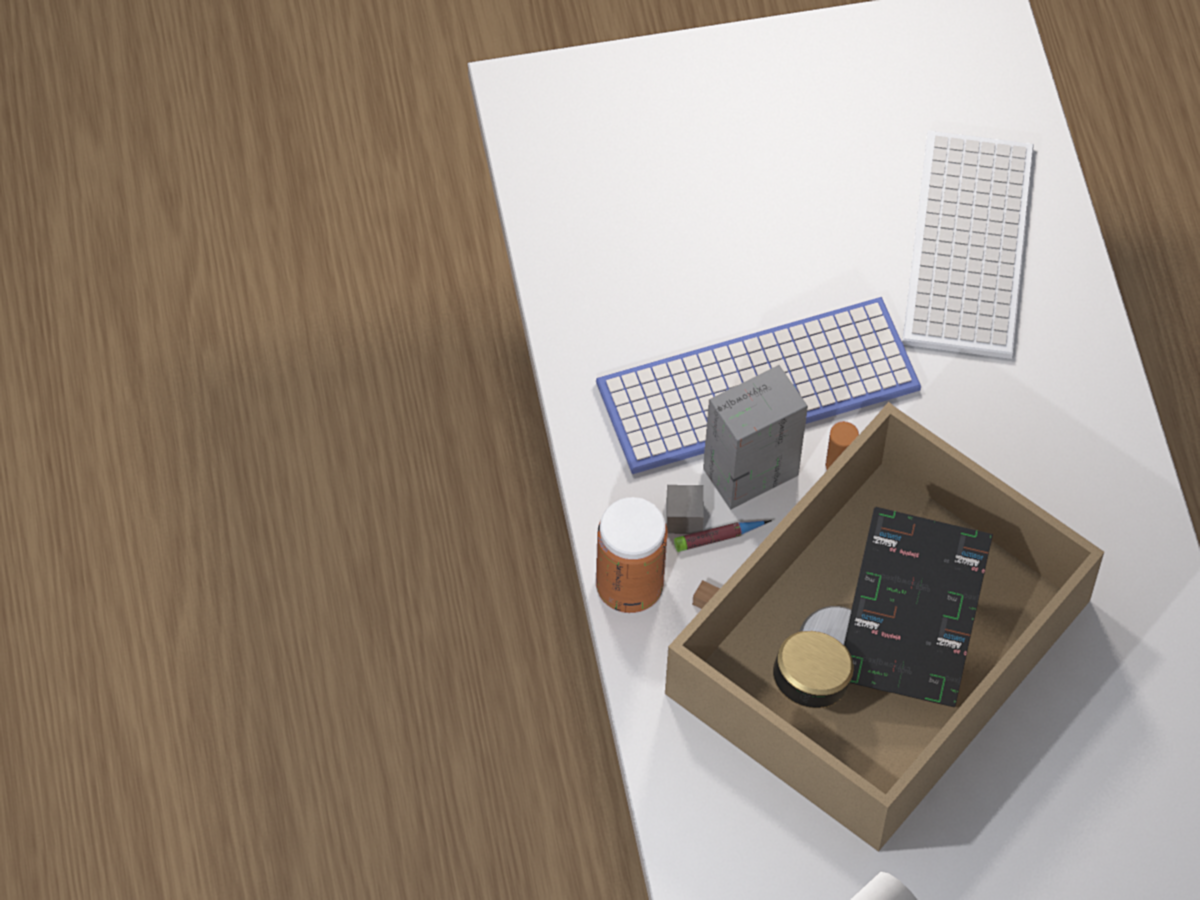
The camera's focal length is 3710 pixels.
Say the depth of the surface at (383, 55). Reply in plain English.

I'd estimate 540 cm.

How far off is the keyboard located at (806, 349) from whoever took this picture? Reply in plain English.

435 cm or so.

How far is the keyboard located at (806, 349) located from the cube located at (684, 509)? Reply in plain English.

Roughly 27 cm in a straight line.

Could you figure out which of the surface at (265, 884) and the box located at (754, 436) is farther away? Reply in plain English.

My answer is the surface at (265, 884).

Find the distance between the cube located at (684, 509) and the camera. Reply in plain English.

Looks like 422 cm.

